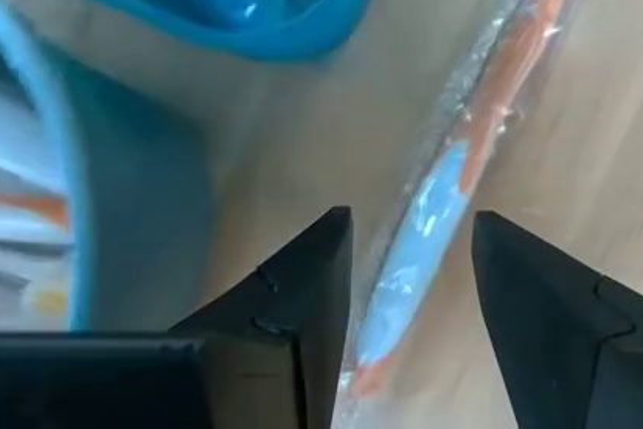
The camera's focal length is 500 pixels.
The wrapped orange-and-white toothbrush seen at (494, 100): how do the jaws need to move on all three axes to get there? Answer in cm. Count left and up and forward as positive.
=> (-2.2, 2.4, 3.0)
